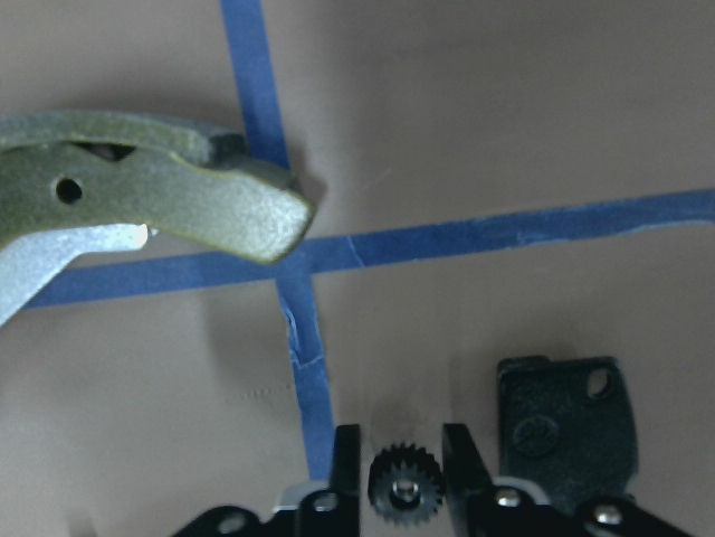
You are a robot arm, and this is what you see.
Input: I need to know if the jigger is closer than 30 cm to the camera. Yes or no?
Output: No jigger in view, so I can't say.
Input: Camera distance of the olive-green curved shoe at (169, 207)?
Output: Its depth is about 12.2 cm.
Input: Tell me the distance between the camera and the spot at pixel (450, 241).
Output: Depth: 14.7 cm.
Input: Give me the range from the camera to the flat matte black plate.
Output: 15.2 cm or so.
